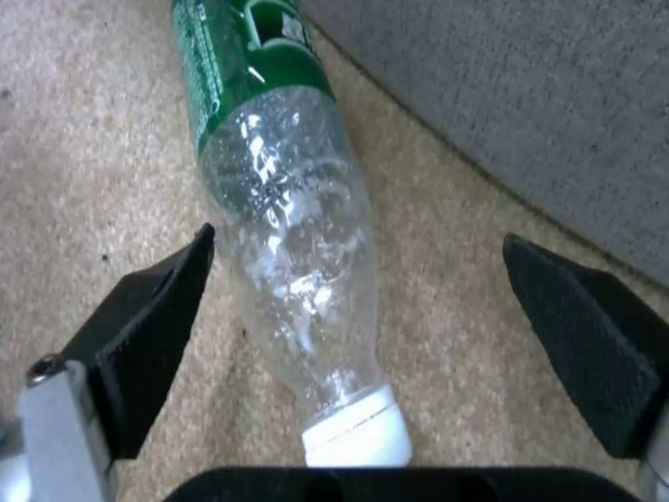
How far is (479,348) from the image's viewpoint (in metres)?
0.14

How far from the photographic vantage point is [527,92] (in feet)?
0.40

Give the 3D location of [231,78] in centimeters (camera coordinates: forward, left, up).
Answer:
(11.5, 3.5, 4.4)

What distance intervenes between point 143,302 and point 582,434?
15.7 centimetres

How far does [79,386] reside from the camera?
2.58 inches

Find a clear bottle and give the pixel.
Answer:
(286, 210)

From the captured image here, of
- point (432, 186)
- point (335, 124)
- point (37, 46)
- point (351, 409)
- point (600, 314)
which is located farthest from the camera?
point (37, 46)

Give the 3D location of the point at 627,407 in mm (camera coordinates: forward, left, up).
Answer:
(72, -63, -25)

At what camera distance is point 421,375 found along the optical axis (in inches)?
5.51

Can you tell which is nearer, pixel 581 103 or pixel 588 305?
pixel 588 305

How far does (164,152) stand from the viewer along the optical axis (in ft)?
0.60

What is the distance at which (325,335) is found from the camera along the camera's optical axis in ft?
0.34

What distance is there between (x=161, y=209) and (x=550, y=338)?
0.17m

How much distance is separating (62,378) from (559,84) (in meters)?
0.15

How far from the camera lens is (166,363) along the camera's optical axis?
0.09 m

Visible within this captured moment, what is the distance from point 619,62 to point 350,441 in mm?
114

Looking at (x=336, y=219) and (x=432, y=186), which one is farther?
(x=432, y=186)

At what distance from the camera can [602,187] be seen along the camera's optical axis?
125 mm
